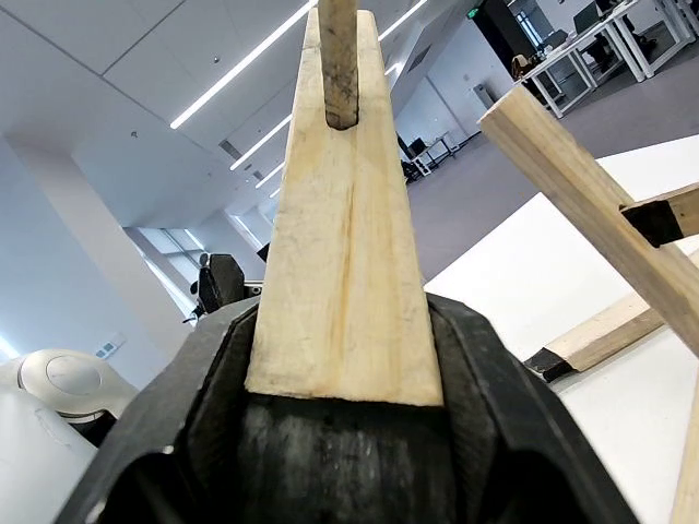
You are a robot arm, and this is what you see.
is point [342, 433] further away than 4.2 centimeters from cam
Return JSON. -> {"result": true}
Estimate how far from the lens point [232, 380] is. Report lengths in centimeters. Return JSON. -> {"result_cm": 6.4}
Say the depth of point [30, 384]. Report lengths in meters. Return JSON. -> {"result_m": 0.252}
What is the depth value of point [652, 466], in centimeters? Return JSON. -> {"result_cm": 21.0}
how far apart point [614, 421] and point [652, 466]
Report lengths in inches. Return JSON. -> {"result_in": 1.6}
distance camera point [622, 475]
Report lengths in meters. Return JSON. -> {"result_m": 0.218}
